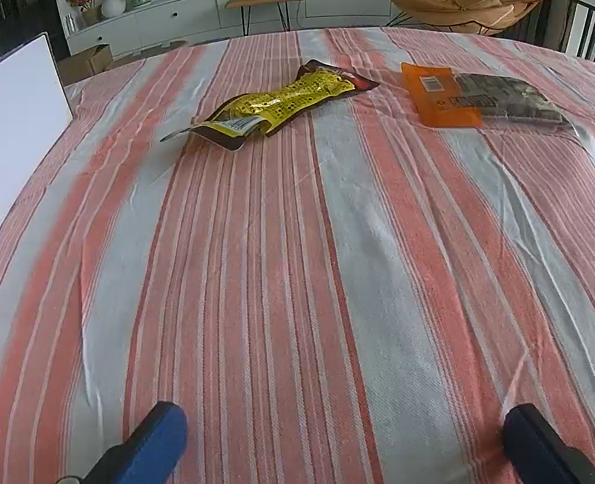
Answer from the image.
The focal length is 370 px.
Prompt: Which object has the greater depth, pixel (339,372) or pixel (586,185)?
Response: pixel (586,185)

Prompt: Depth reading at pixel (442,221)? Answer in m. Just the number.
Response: 0.163

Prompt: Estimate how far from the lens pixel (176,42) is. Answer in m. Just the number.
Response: 2.356

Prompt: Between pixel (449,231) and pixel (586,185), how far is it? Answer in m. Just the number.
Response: 0.118

